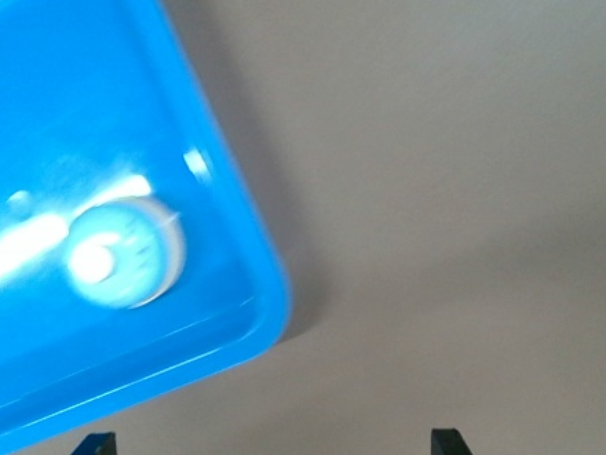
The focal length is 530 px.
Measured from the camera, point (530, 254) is 0.283 metres away.
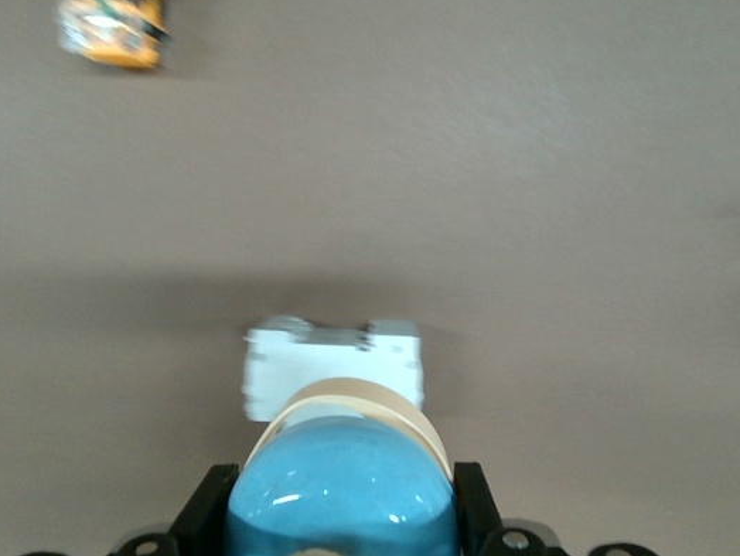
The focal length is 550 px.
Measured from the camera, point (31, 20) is 0.261 metres away.
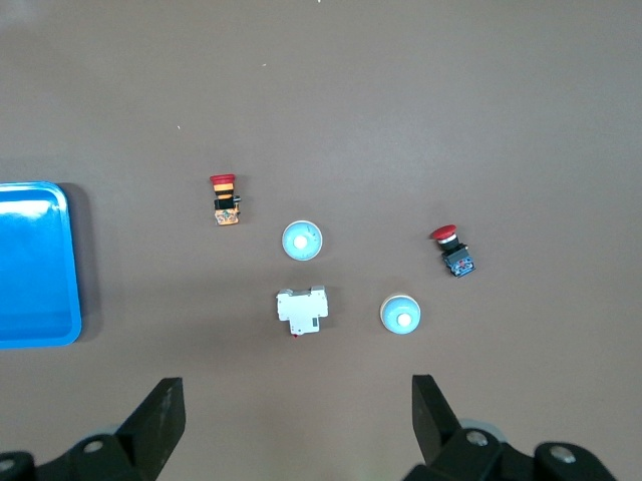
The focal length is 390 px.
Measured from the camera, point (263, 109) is 0.609 metres away.
